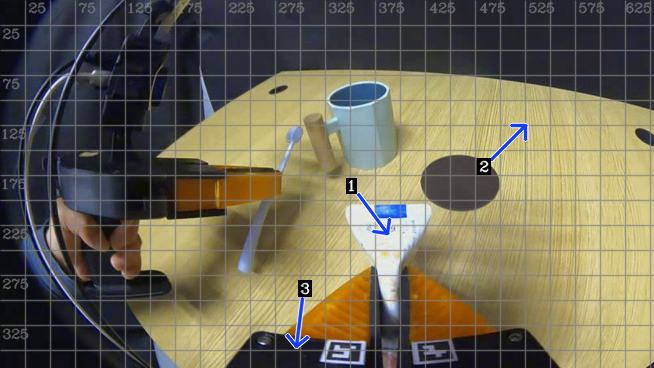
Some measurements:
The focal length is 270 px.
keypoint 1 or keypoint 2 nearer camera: keypoint 1
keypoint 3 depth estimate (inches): 3
